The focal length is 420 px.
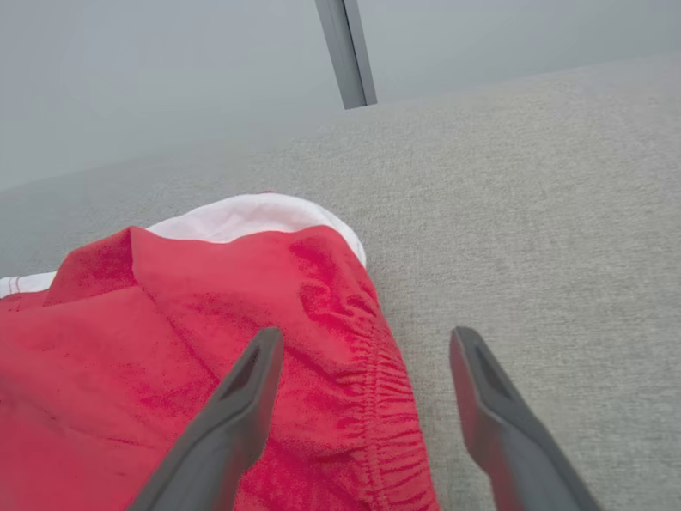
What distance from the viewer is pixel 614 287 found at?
6.83 inches

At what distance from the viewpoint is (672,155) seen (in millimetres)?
231

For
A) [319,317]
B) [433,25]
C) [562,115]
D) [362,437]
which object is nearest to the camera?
[362,437]

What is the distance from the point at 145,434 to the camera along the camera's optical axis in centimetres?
14.2

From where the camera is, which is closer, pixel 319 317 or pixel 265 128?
pixel 319 317

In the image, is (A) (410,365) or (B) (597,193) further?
(B) (597,193)

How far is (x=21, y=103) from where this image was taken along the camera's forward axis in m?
0.85

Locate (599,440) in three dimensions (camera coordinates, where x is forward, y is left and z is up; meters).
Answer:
(0.131, -0.087, -0.061)

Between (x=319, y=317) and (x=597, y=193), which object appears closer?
(x=319, y=317)

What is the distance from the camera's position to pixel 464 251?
211 mm

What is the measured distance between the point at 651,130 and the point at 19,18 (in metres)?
0.93

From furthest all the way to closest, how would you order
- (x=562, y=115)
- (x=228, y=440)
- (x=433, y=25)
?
1. (x=433, y=25)
2. (x=562, y=115)
3. (x=228, y=440)

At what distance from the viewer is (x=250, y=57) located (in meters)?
0.72

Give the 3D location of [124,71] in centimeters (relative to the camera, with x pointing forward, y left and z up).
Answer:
(77.7, 37.3, 31.6)

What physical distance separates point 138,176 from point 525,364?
0.39 meters

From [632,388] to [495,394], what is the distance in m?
0.10

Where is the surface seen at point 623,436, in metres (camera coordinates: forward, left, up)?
(0.130, -0.094, -0.060)

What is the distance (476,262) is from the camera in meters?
0.20

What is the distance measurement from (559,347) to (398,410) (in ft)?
0.25

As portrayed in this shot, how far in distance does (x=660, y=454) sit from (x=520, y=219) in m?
0.13

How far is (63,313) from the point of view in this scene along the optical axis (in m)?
0.17

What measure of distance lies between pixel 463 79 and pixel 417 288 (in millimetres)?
564

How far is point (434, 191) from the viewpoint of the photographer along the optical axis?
0.26m
